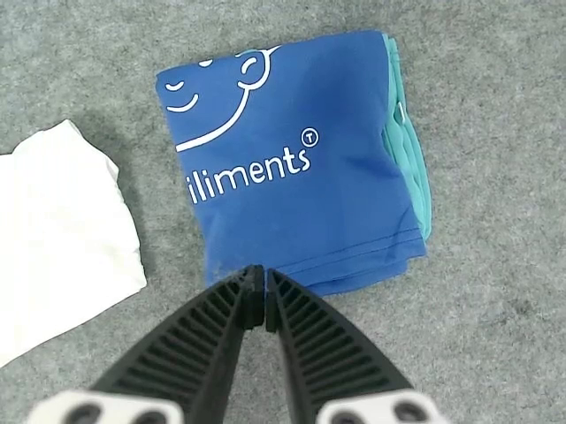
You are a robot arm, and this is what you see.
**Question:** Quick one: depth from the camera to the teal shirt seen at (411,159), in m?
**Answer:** 0.284

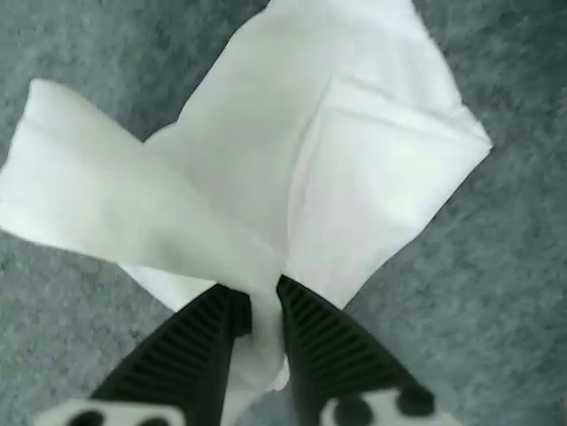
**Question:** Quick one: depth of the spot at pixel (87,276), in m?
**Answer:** 0.236

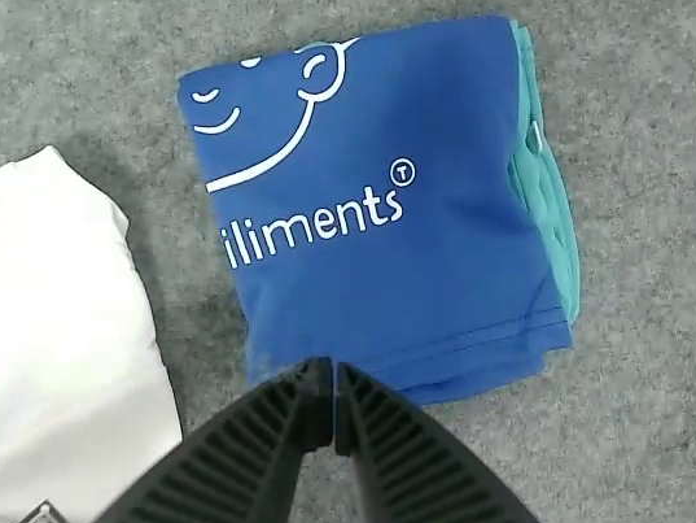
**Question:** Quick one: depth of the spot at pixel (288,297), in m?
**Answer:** 0.255

